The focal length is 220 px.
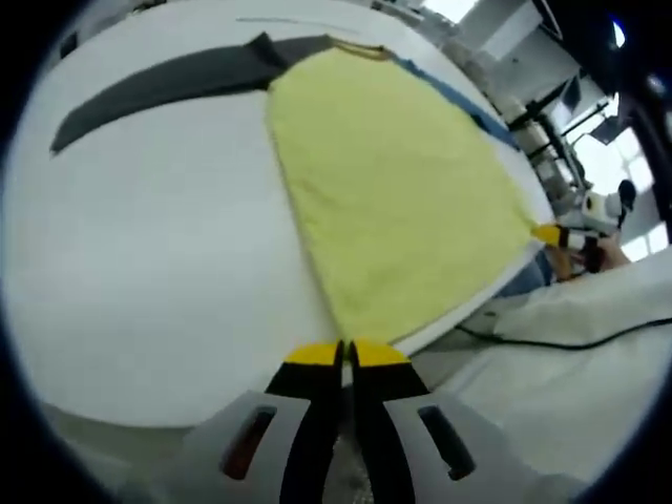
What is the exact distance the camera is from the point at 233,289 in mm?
116

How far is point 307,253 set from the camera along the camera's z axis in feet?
0.459

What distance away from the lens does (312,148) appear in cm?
16.4

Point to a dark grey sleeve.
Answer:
[168,79]

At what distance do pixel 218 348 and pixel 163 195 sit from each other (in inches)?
4.21

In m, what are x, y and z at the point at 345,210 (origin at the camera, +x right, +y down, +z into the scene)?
(0.001, -0.025, 0.155)

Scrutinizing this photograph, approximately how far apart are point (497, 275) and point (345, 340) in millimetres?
194

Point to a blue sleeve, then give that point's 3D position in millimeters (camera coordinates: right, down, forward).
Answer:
(462,100), at (264, -328, 370)

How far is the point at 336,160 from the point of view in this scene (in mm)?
168

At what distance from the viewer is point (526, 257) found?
0.259 m

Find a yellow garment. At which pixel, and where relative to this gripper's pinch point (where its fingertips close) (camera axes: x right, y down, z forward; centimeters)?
[389,189], offset (3.9, -9.8, 5.5)

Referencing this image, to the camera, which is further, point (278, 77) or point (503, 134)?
point (503, 134)

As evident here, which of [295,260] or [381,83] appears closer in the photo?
[295,260]

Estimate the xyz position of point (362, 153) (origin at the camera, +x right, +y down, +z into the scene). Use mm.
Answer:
(15, -80, 181)

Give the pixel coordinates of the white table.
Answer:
[137,273]

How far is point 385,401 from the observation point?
0.204 feet

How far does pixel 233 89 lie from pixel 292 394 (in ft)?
0.805

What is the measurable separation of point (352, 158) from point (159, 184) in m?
0.154

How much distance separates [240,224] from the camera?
13.0 centimetres

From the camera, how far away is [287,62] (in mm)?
194

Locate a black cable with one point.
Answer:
(564, 347)
